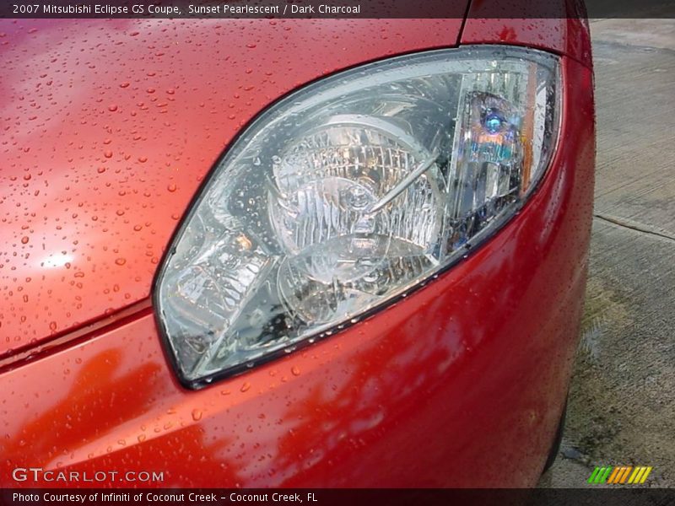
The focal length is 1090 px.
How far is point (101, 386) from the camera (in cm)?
100.4
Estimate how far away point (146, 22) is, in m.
1.23
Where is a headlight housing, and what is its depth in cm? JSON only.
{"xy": [354, 201], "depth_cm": 109.6}
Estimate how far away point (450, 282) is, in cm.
105.6
